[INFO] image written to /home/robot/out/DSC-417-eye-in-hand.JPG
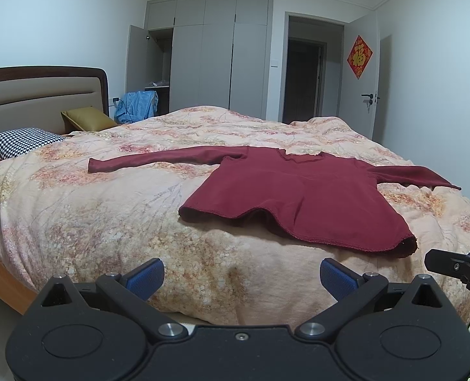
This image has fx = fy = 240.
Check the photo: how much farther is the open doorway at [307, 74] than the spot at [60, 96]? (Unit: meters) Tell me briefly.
Approximately 2.81 m.
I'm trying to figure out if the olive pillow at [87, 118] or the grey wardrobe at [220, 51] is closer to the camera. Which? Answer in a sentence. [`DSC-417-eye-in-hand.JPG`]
The olive pillow is the nearer one.
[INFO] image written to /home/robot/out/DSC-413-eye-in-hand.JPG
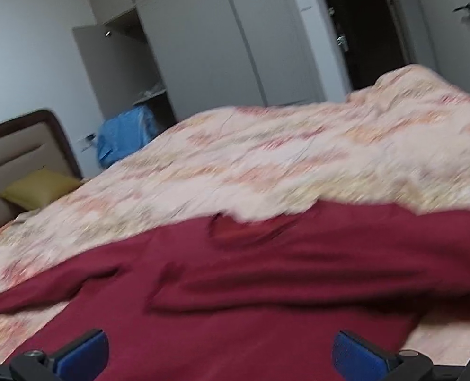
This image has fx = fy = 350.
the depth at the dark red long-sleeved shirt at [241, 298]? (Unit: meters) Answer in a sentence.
It's about 0.31 m away.
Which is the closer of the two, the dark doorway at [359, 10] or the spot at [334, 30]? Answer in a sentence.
The nearer one is the spot at [334, 30].
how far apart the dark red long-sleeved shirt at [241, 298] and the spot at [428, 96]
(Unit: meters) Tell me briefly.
Around 0.84 m.
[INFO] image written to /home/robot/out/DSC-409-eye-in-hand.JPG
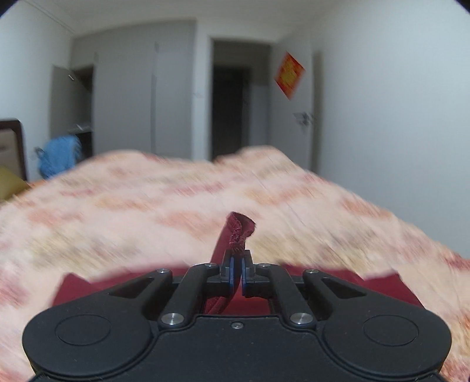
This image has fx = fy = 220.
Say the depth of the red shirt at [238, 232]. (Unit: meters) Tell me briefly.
0.17 m.
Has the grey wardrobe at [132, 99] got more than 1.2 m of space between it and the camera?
Yes.
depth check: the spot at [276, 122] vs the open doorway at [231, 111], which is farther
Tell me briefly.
The open doorway at [231, 111], I'd say.
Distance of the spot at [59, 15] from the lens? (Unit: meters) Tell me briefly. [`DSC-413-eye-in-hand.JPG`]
2.58 m, roughly.
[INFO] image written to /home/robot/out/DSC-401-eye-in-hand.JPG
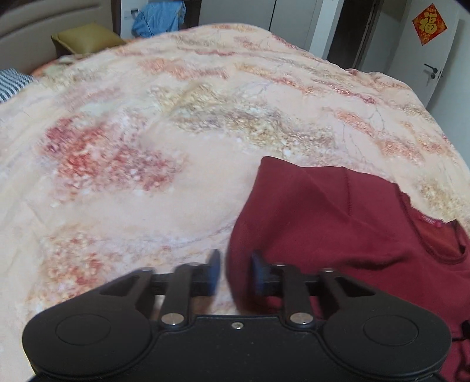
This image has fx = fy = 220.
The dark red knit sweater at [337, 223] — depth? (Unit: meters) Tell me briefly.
Around 0.20 m.
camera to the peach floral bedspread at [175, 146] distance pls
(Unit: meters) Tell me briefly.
Maybe 0.25 m.
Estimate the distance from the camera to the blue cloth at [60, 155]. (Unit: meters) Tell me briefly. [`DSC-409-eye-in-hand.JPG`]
Roughly 1.78 m from the viewpoint.
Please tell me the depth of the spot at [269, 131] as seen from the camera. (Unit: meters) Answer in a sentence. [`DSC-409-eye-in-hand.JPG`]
The camera is 2.79 m from the spot at [269, 131].
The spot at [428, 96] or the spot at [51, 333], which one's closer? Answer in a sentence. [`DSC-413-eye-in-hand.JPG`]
It looks like the spot at [51, 333] is nearer.
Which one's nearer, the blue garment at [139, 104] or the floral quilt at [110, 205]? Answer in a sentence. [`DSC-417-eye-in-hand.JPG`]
The nearer one is the floral quilt.
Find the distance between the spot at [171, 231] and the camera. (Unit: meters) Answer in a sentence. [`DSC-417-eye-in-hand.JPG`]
Its depth is about 0.33 m.
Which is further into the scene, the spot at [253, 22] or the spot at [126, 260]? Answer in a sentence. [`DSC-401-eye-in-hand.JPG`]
The spot at [253, 22] sits farther back.
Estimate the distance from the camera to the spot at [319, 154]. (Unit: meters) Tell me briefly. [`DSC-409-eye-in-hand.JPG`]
Looks like 2.40 m.
